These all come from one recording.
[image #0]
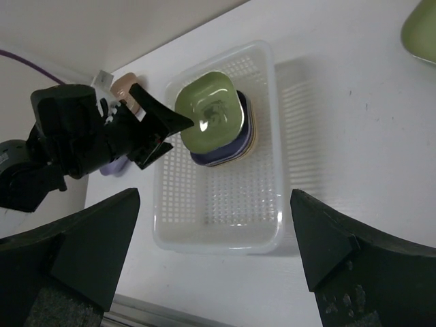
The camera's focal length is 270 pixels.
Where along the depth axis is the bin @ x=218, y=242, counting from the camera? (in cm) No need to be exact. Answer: roughly 43 cm
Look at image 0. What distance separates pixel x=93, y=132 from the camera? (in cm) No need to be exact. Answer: roughly 34 cm
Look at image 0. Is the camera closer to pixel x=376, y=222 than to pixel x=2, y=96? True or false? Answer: true
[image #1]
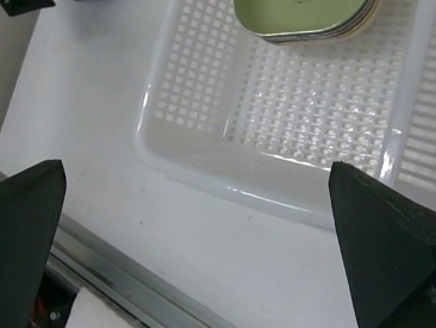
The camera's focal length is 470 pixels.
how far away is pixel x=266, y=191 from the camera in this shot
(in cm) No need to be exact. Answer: roughly 38 cm
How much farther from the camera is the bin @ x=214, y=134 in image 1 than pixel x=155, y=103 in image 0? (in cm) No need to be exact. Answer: 11 cm
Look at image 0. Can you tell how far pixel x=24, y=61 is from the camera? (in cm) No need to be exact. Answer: roughly 84 cm
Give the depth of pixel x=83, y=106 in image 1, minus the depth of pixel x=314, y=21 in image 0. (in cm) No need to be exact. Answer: 19 cm
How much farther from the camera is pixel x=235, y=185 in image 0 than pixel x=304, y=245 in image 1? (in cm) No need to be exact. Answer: 7 cm
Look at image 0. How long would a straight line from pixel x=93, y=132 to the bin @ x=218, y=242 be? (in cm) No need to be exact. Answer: roughly 25 cm
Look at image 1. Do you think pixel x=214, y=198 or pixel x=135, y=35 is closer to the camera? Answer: pixel x=214, y=198
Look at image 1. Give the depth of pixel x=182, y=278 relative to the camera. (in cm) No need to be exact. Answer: roughly 55 cm
